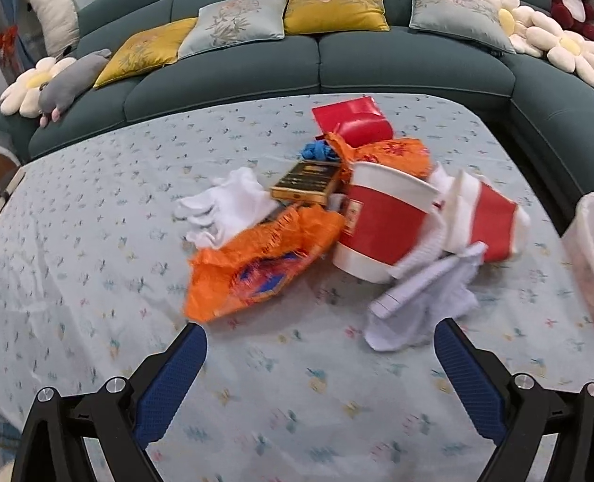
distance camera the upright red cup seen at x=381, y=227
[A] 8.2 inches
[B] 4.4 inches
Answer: A
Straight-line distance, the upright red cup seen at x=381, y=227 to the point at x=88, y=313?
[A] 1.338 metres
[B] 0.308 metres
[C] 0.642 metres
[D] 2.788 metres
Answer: B
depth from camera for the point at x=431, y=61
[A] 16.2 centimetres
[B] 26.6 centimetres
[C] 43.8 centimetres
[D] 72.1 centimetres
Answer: D
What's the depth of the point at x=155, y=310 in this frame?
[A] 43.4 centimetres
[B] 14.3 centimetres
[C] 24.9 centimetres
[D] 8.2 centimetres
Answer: C
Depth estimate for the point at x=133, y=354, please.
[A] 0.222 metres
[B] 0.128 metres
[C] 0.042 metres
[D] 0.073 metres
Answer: A
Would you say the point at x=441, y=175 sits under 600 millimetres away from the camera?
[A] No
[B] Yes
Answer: B
